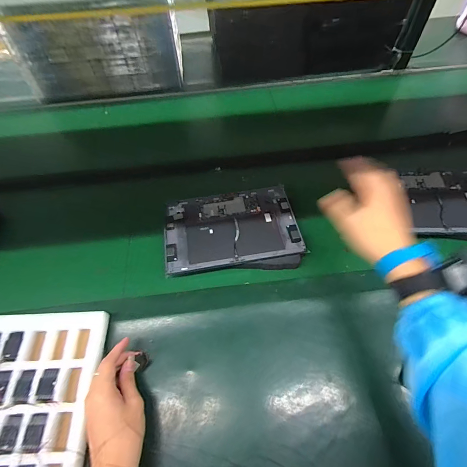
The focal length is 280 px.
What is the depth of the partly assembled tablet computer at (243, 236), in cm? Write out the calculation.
Edges: (163, 235), (299, 227)
True size ≈ 26.0 cm
Apparent size = √((299 − 163)² + (235 − 227)²) = 136 px
Distance from the camera = focal length × true size / apparent size = 280 × 26.0 / 136 = 53.5 cm
